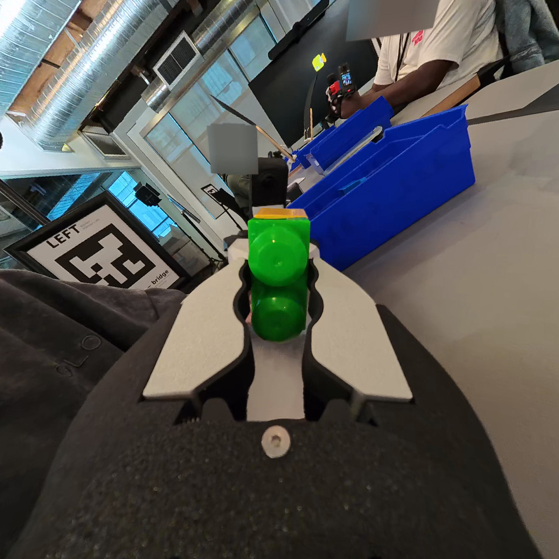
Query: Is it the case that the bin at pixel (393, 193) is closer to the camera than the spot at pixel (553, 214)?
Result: no
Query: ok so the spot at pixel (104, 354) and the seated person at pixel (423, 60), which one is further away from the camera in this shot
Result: seated person at pixel (423, 60)
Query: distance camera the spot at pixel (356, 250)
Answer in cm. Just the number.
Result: 36.2
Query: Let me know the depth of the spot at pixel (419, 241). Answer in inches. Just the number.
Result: 12.4
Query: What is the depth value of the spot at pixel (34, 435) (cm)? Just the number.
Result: 23.4
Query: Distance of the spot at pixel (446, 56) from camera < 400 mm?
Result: no
